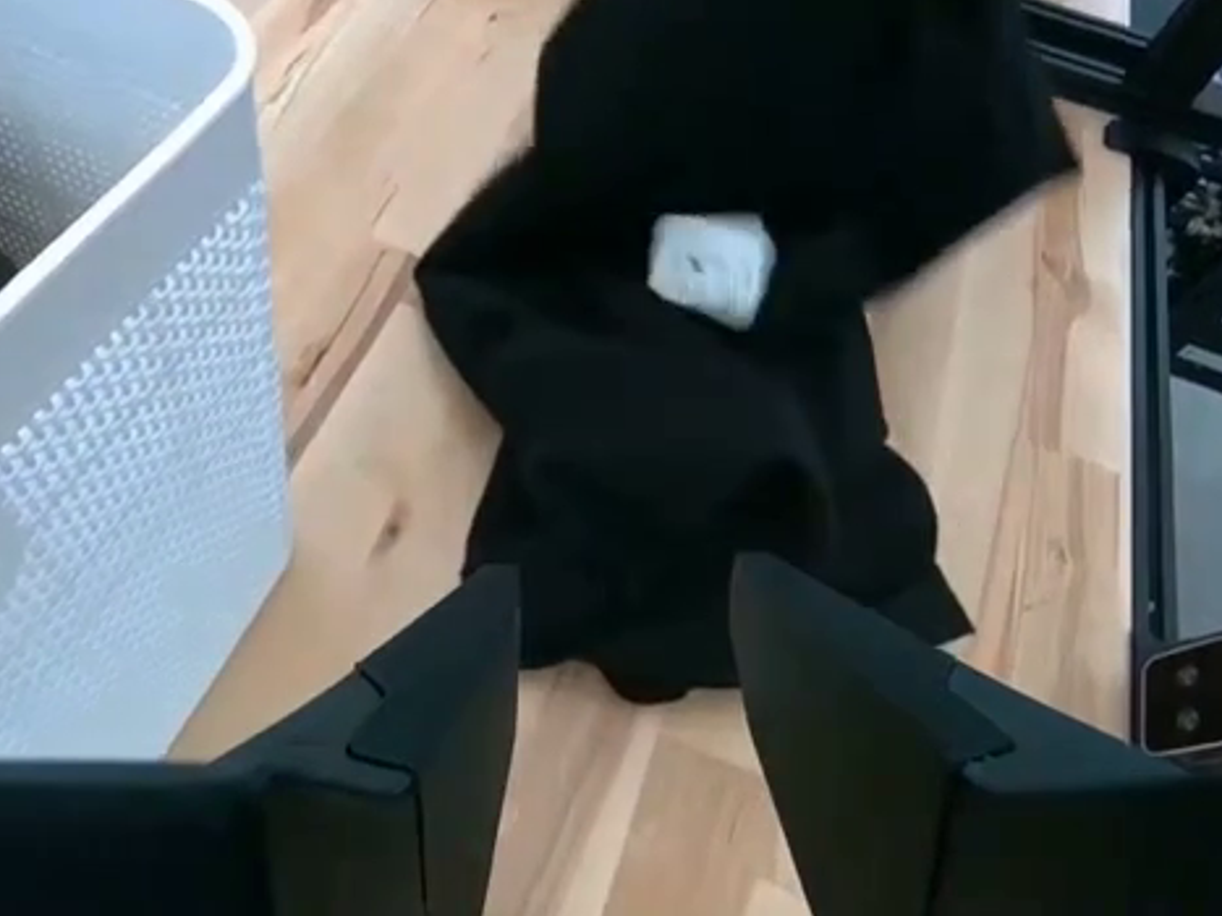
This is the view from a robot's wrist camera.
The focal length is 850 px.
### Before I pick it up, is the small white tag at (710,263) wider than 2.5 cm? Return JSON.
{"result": true}

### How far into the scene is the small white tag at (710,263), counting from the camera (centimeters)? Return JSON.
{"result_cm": 37.3}

